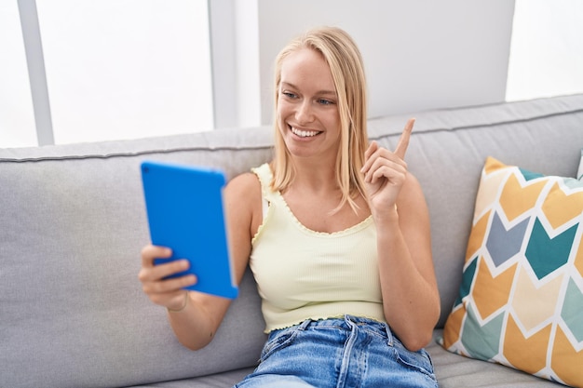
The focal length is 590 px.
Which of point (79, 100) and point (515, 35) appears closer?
point (79, 100)

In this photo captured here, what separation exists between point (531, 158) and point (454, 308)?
17.7 inches

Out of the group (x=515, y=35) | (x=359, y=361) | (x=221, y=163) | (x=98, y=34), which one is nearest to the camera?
(x=359, y=361)

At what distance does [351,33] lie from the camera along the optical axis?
1.70m

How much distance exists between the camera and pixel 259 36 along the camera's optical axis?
161 centimetres

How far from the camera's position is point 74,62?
166 centimetres

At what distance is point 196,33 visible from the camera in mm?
1776

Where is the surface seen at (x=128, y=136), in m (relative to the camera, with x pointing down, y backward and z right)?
(-0.18, -1.81, -0.50)

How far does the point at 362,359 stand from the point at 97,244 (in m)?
0.60

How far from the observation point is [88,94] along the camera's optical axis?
5.59 ft

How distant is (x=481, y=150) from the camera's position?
1.54 m

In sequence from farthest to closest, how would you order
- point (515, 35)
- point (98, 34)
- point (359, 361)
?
point (515, 35)
point (98, 34)
point (359, 361)

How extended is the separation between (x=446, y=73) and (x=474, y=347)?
0.85 metres

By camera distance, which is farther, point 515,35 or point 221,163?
point 515,35

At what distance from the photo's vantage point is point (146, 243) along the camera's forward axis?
130 centimetres

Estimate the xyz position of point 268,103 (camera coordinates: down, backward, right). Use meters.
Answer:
(-0.25, -1.67, -0.06)

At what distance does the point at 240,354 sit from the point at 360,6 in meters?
1.00

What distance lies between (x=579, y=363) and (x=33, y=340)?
1127 millimetres

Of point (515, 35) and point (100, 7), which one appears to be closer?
point (100, 7)

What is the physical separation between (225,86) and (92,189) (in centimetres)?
67

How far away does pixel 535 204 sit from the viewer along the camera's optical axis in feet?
4.49

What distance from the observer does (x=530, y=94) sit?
7.30 feet

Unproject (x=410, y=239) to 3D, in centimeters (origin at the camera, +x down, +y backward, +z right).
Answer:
(10, -129, 26)
